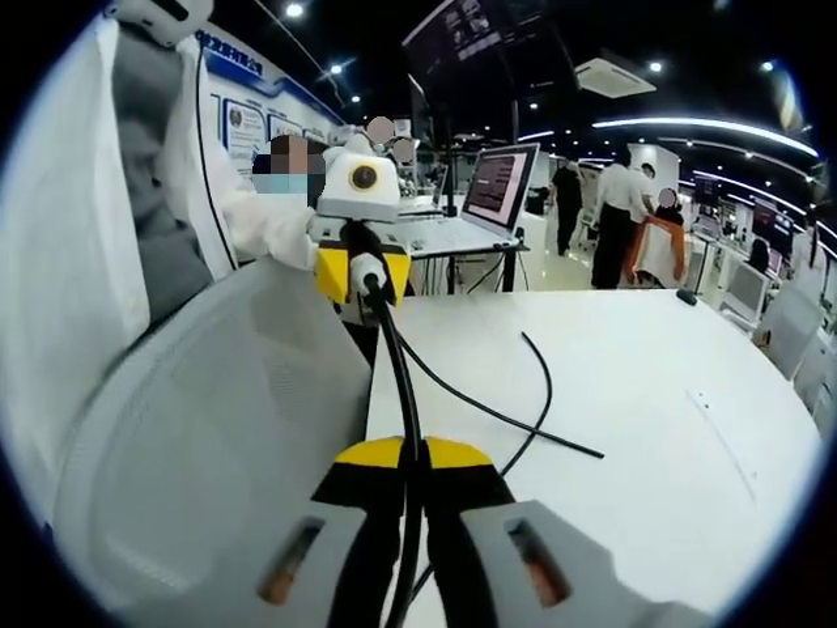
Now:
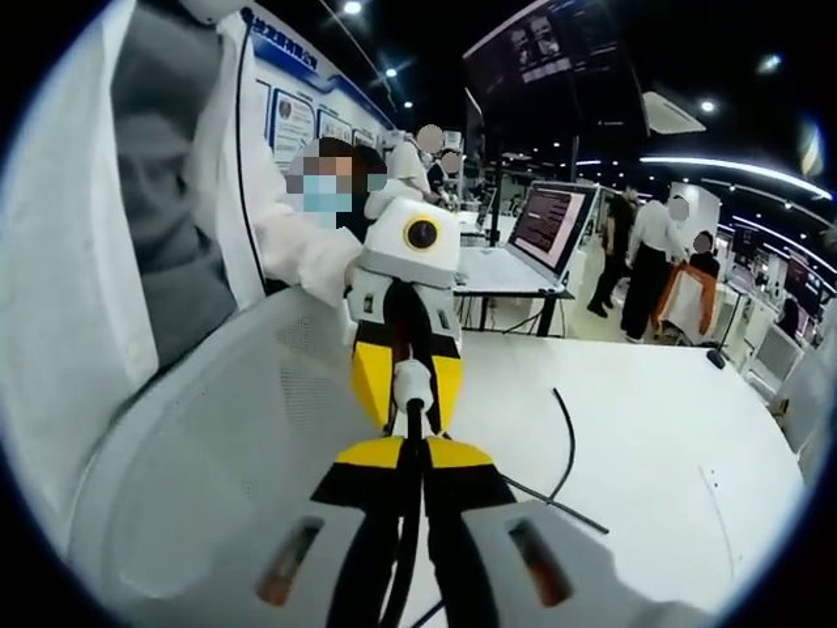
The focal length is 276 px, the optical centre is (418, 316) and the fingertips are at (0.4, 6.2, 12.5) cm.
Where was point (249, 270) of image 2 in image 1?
[219, 250]
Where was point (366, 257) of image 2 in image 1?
[321, 206]
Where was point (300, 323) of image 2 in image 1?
[272, 290]
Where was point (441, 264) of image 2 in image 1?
[383, 200]
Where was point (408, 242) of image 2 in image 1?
[353, 186]
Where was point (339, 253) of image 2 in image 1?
[297, 218]
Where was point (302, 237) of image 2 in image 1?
[264, 214]
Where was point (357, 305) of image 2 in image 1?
[316, 235]
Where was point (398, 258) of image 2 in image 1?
[347, 200]
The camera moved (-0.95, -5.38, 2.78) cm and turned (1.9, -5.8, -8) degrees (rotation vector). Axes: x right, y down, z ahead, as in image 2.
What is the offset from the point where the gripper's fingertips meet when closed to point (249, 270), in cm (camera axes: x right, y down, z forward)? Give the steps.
In image 1: (219, 250)
Lens distortion: too large to triangulate
Depth ≈ 27.0 cm
Right of the camera ≈ -19.3 cm
Down from the camera ≈ -5.3 cm
Offset = (right, down, depth) − fingertips = (-19.3, -5.3, 27.0) − (0.4, 6.2, 12.5) = (-19.7, -11.5, 14.5) cm
Between the fingers? no
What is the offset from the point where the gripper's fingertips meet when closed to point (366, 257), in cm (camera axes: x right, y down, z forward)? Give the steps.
In image 1: (321, 206)
Lens distortion: too large to triangulate
Depth ≈ 21.0 cm
Right of the camera = (x − centre x) × depth / focal length = (366 − 418) × 21.0 / 276 = -4.0 cm
Down from the camera = (y − centre y) × depth / focal length = (257 − 316) × 21.0 / 276 = -4.5 cm
Offset = (right, down, depth) − fingertips = (-4.0, -4.5, 21.0) − (0.4, 6.2, 12.5) = (-4.4, -10.7, 8.5) cm
Between the fingers? no
